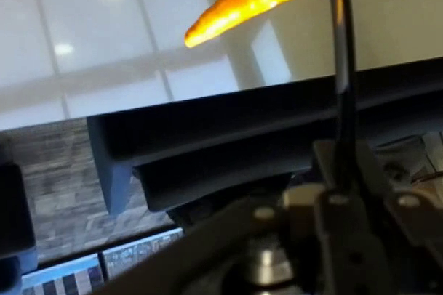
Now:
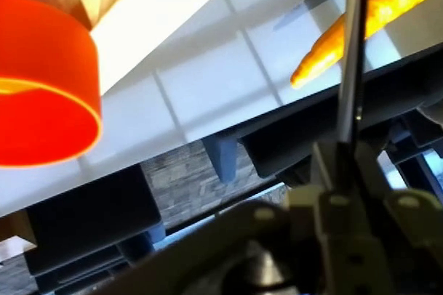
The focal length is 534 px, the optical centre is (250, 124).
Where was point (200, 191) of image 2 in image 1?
[86, 225]
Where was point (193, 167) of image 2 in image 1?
[83, 198]
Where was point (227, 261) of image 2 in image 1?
on the gripper
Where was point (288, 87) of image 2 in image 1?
[187, 74]
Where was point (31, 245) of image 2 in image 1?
out of view
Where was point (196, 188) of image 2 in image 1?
[83, 222]
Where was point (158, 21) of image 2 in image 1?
out of view
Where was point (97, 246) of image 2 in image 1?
out of view
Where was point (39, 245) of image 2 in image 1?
out of view
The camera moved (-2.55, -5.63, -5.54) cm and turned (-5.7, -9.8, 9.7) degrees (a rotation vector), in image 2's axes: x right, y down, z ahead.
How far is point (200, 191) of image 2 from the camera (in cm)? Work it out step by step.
Match in image 1: (86, 225)
Lens distortion: small
Corrected for the turn = (86, 225) rotated by (5.7, 9.8, -9.7) degrees = (197, 186)
Parallax in y = 186 − 191 = -5 px, too small to triangulate
Depth ≈ 556.3 cm
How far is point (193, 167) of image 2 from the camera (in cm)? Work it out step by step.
Match in image 1: (83, 198)
Lens distortion: small
Corrected for the turn = (83, 198) rotated by (5.7, 9.8, -9.7) degrees = (190, 161)
Parallax in y = 161 − 167 = -6 px, too small to triangulate
Depth ≈ 462.0 cm
